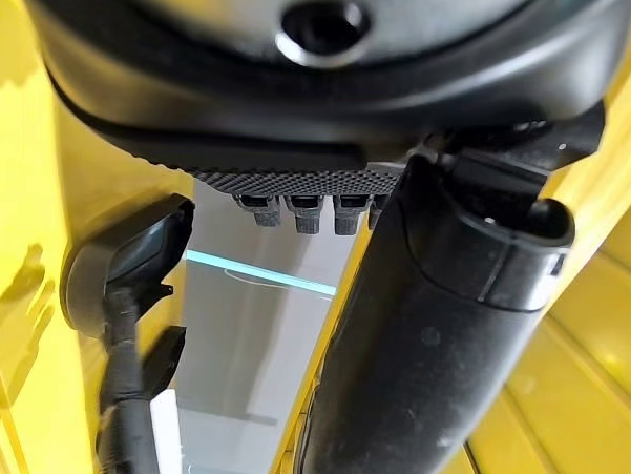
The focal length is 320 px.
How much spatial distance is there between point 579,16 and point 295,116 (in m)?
0.04

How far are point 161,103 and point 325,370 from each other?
0.07 m

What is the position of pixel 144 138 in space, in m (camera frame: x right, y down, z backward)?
(-0.038, -0.022, -0.075)

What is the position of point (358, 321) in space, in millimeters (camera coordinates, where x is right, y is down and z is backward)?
(10, 19, -72)

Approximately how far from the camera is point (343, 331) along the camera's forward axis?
0.08 meters

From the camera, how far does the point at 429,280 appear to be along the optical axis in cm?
6.1

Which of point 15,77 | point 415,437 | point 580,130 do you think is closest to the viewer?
point 580,130

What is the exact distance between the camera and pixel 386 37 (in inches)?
1.82

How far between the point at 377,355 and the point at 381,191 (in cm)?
5.3

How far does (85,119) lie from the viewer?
0.07 m

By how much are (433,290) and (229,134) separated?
0.05 meters

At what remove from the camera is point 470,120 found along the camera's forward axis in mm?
54

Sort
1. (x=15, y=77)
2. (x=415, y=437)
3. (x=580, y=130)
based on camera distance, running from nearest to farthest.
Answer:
(x=580, y=130), (x=415, y=437), (x=15, y=77)

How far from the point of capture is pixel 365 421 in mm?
74

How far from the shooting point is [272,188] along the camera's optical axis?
0.10 metres

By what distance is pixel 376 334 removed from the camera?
6.9 centimetres

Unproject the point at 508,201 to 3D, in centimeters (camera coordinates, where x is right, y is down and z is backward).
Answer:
(3.4, -0.6, -5.5)

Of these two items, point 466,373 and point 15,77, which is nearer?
point 466,373

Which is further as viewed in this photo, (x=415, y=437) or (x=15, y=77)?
(x=15, y=77)

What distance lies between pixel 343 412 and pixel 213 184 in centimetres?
7.5

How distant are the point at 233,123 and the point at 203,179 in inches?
1.57

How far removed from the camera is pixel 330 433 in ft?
0.26

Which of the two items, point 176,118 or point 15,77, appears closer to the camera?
point 176,118
